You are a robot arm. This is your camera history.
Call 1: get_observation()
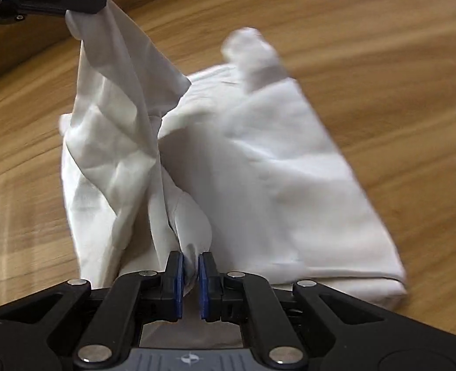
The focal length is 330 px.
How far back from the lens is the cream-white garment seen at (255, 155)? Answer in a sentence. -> Seen from the camera, the cream-white garment seen at (255, 155) lies at a depth of 24.6 cm.
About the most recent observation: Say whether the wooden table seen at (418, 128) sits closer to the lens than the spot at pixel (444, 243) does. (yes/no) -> No.
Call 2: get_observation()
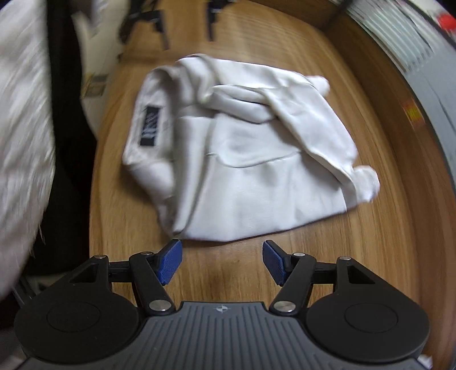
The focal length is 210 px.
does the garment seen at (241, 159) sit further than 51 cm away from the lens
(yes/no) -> No.
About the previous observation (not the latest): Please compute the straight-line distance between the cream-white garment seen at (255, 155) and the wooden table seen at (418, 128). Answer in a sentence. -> The cream-white garment seen at (255, 155) and the wooden table seen at (418, 128) sit about 15.1 cm from each other.
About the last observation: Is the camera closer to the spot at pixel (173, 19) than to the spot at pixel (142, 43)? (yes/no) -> No.
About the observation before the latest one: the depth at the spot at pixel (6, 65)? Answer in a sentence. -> From the lens, the spot at pixel (6, 65) is about 46.4 cm away.
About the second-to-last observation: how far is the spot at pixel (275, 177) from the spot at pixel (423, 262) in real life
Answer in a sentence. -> In the real scene, the spot at pixel (423, 262) and the spot at pixel (275, 177) are separated by 12.9 cm, point to point.
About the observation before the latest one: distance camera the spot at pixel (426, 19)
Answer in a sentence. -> The spot at pixel (426, 19) appears at a camera distance of 31.7 cm.
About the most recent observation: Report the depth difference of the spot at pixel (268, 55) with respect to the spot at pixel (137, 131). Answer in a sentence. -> The extra depth of the spot at pixel (268, 55) over the spot at pixel (137, 131) is 13.5 cm.
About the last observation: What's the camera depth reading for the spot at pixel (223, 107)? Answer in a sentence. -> Looking through the camera, the spot at pixel (223, 107) is about 20.0 cm away.
